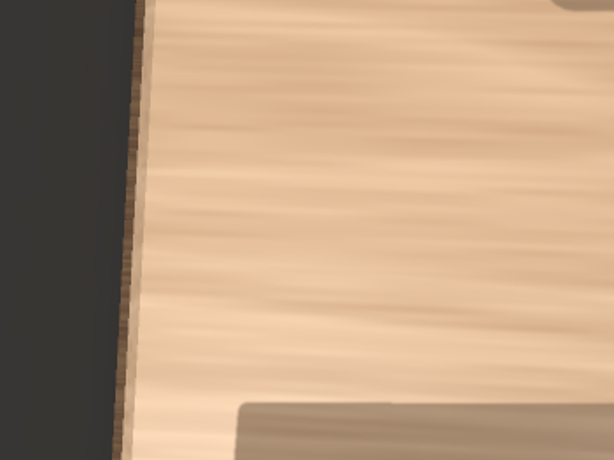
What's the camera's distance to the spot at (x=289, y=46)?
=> About 123mm from the camera.
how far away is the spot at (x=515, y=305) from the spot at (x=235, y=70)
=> Around 47mm.
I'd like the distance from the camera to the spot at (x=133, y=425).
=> The camera is 122mm from the spot at (x=133, y=425).
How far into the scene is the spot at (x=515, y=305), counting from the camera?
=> I'd say 117mm.
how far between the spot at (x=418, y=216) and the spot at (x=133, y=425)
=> About 46mm, straight-line.
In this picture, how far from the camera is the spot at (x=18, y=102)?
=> Close to 805mm.
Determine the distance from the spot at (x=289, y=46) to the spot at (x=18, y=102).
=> roughly 727mm
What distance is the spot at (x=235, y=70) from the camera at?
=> It's 124mm away.
